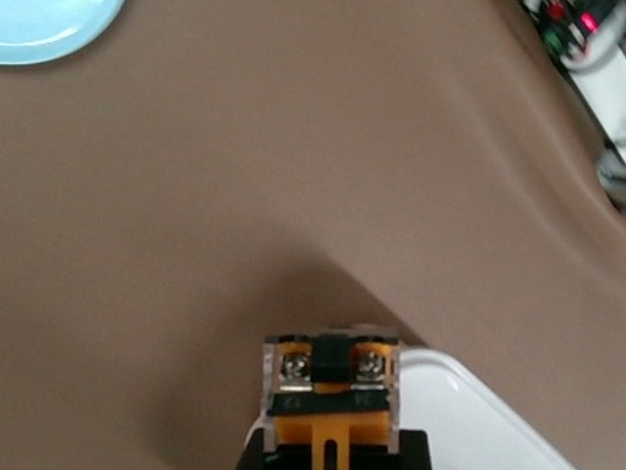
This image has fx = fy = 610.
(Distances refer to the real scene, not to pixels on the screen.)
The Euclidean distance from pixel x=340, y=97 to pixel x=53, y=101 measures 9.4 in.
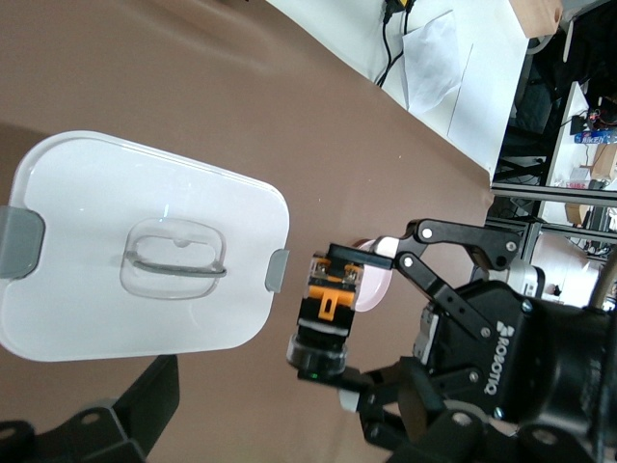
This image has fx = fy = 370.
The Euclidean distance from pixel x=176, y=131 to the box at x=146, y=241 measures 8.9 in.
